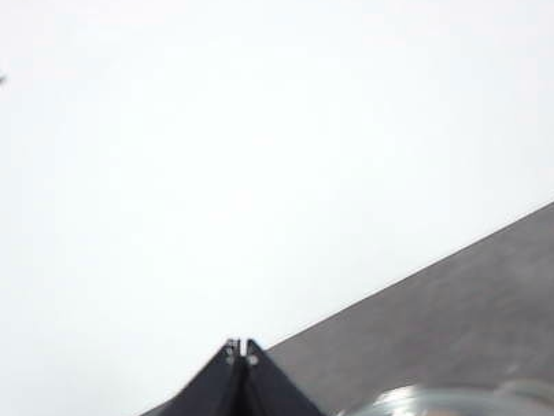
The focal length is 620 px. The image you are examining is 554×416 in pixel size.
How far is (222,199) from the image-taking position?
0.828 metres

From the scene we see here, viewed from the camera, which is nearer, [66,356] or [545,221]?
[66,356]

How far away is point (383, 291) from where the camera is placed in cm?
95.3

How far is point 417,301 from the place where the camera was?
0.903 m

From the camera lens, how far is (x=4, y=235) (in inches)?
27.90

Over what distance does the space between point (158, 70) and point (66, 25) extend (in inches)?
4.53

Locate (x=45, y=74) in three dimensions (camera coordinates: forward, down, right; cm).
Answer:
(69.5, -15.0, -26.0)

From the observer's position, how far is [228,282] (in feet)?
2.839

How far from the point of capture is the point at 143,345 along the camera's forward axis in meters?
0.829

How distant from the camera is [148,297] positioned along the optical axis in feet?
2.670

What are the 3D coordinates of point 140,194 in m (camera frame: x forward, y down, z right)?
(0.774, -0.017, -0.171)

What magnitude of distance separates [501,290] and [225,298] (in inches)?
14.97

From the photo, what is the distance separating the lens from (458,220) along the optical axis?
1.037 m

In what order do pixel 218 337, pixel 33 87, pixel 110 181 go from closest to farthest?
pixel 33 87 → pixel 110 181 → pixel 218 337

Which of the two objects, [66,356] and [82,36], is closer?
[82,36]

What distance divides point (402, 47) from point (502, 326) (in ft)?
1.318

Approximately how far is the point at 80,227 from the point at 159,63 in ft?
0.722

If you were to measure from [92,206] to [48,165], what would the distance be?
71 mm

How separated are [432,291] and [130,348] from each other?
438 millimetres

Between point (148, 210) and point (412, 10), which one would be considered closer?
point (148, 210)

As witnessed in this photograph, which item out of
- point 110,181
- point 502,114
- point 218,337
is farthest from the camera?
point 502,114

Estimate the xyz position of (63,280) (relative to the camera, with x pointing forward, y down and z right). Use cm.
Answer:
(75.2, 9.0, -26.3)

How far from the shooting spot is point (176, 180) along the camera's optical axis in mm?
792
